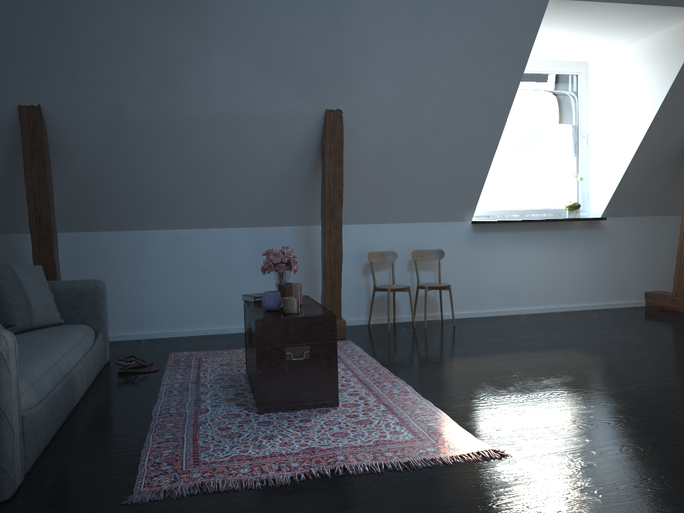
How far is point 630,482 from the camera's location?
219cm

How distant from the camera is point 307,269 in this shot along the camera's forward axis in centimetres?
559

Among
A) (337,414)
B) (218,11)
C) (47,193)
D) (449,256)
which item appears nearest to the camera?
(337,414)

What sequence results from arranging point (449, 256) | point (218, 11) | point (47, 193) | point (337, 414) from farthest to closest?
point (449, 256) → point (47, 193) → point (218, 11) → point (337, 414)

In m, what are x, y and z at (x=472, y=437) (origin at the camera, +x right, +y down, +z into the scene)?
(0.58, 0.80, 2.67)

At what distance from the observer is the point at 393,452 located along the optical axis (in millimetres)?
2516

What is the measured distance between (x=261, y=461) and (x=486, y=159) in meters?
3.79

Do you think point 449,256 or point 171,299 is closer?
point 171,299

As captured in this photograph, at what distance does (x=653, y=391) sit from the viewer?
3302 mm

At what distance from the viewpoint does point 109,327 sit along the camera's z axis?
5.22 meters

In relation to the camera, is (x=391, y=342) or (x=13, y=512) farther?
(x=391, y=342)

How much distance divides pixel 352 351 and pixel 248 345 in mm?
1098

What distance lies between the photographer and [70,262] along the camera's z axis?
16.8 feet

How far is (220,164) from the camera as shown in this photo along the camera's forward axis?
494 centimetres

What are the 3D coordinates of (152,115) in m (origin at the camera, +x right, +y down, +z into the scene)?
(-1.42, -1.06, 4.52)

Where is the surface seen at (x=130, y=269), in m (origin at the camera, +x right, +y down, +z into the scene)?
(-1.84, 0.12, 5.24)

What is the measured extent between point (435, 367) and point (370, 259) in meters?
1.74

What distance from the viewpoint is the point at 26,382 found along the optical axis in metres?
2.66

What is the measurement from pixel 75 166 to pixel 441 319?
3.48 m

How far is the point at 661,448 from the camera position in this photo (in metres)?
2.50

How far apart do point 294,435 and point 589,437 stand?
1.31 metres

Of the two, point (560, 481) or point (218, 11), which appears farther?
point (218, 11)

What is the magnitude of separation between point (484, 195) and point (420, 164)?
17.0 m
